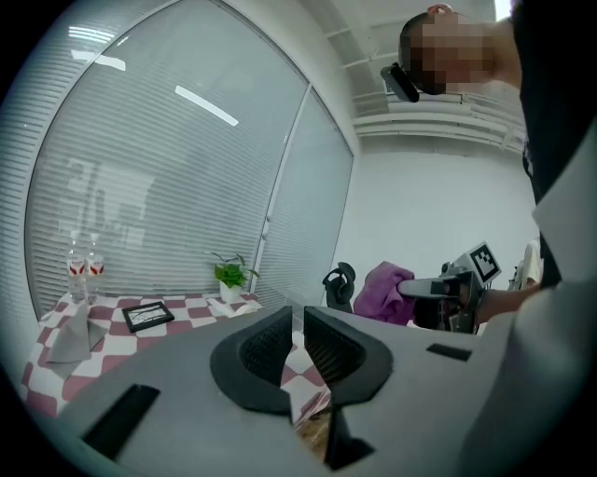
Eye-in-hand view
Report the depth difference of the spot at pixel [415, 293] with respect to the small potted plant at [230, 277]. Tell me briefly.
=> -40.0 cm, approximately.
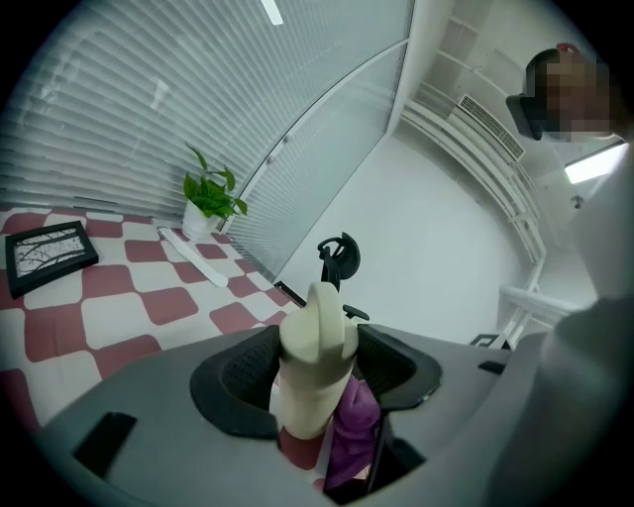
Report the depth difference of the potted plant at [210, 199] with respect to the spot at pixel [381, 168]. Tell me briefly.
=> -125.4 cm, approximately.
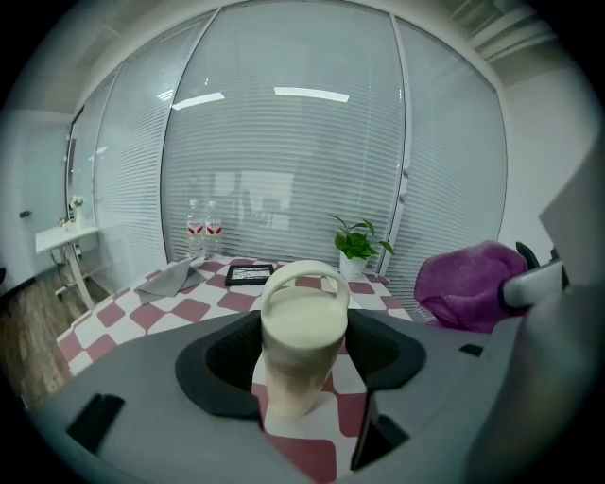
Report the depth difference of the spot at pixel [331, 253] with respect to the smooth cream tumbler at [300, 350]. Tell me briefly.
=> 53.7 cm, approximately.
